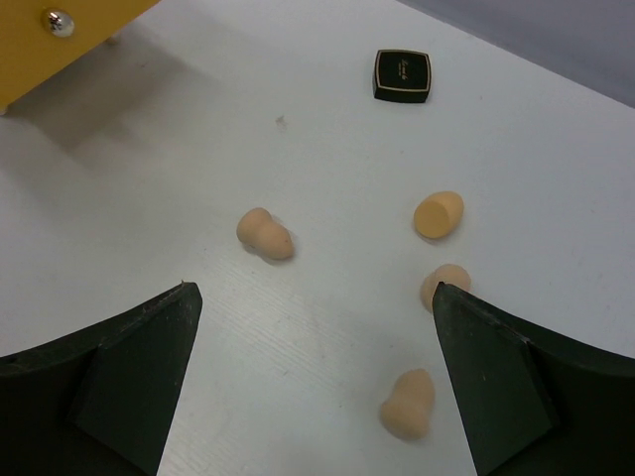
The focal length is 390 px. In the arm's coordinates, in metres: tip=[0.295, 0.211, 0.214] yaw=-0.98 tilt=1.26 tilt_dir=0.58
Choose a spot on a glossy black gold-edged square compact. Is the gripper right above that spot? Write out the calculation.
Glossy black gold-edged square compact: at (402, 78)
Going straight down, the gripper lands at: (311, 355)
Gap right in the picture ≈ 0.103 m
Gap up in the picture ≈ 0.306 m
Picture right, in the arm's axes = (cos(yaw), sin(yaw)) = (cos(-0.98), sin(-0.98)) = (0.557, -0.830)
Picture up, in the arm's axes = (-sin(yaw), cos(yaw)) = (0.830, 0.557)
Move = gap right * picture right + gap up * picture up = 0.103 * (0.557, -0.830) + 0.306 * (0.830, 0.557) = (0.311, 0.085) m
Goal = tip + move = (0.295, 0.211) + (0.311, 0.085) = (0.606, 0.296) m
Length of the move = sqrt(0.311^2 + 0.085^2) = 0.322 m
Lined up (within 0.02 m)? 0.322 >= 0.02, so no
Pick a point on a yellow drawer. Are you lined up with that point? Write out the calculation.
Yellow drawer: at (34, 55)
Going straight down, the gripper lands at: (311, 355)
Gap right in the picture ≈ -0.234 m
Gap up in the picture ≈ 0.226 m
Picture right, in the arm's axes = (cos(yaw), sin(yaw)) = (cos(-0.98), sin(-0.98)) = (0.557, -0.830)
Picture up, in the arm's axes = (-sin(yaw), cos(yaw)) = (0.830, 0.557)
Move = gap right * picture right + gap up * picture up = -0.234 * (0.557, -0.830) + 0.226 * (0.830, 0.557) = (0.057, 0.320) m
Goal = tip + move = (0.295, 0.211) + (0.057, 0.320) = (0.352, 0.531) m
Length of the move = sqrt(0.057^2 + 0.320^2) = 0.325 m
Lined up (within 0.02 m)? 0.325 >= 0.02, so no
